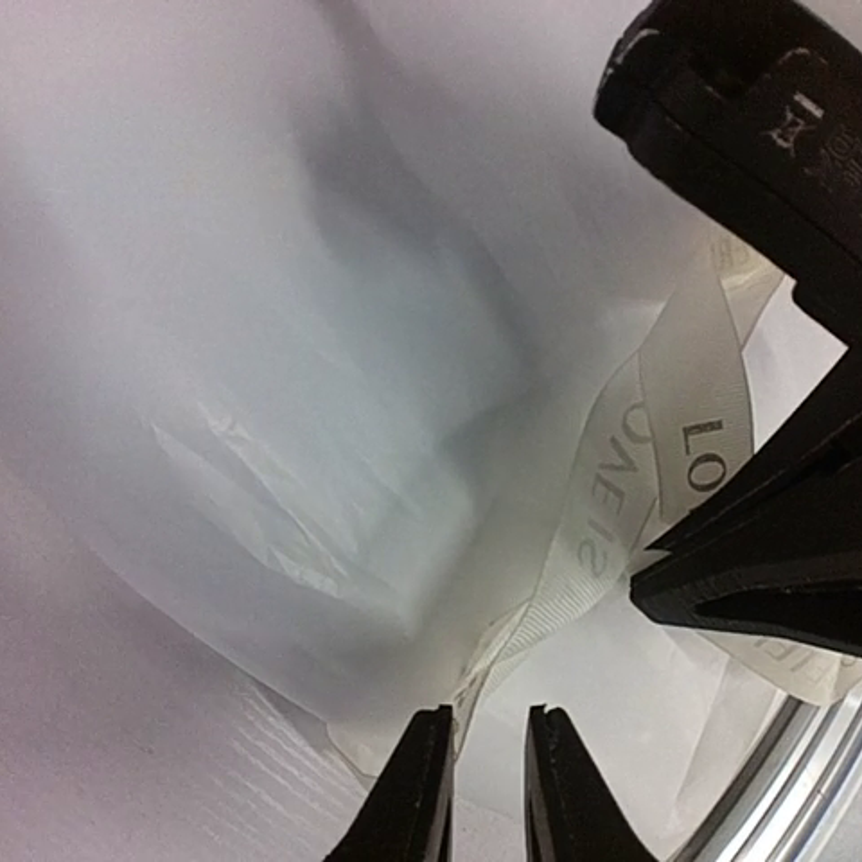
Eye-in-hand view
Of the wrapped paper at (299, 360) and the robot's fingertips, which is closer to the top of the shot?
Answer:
the wrapped paper at (299, 360)
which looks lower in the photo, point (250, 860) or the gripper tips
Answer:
point (250, 860)
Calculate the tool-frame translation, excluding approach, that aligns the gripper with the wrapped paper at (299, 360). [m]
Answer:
0.051 m to the left; 0.037 m up
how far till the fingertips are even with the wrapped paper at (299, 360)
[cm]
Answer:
~7.8 cm
